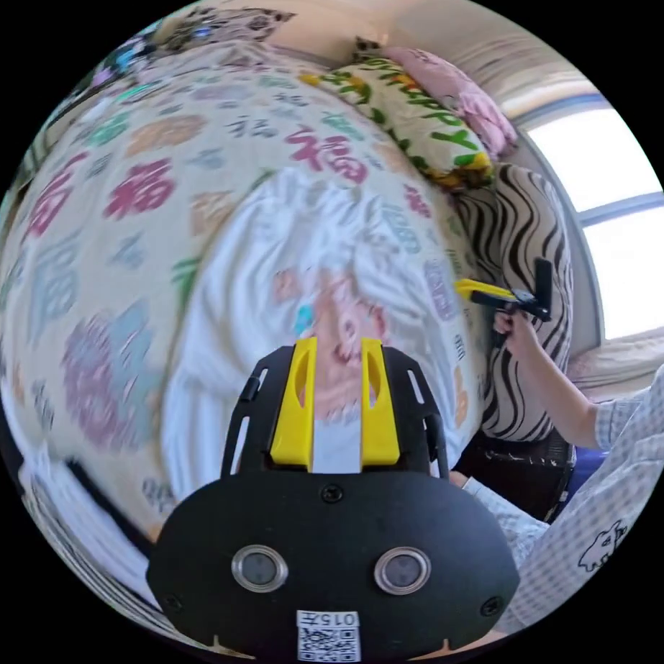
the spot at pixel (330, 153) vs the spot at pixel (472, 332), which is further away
The spot at pixel (472, 332).
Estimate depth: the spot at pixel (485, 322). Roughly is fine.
65 cm.
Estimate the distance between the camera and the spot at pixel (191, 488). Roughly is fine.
18 cm.
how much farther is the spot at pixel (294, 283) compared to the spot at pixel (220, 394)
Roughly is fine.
7 cm.
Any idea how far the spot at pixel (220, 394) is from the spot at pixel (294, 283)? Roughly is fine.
18 cm.
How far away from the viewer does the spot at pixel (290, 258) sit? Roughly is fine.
29 cm.
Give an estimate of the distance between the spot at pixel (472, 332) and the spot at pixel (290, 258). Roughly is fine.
60 cm.
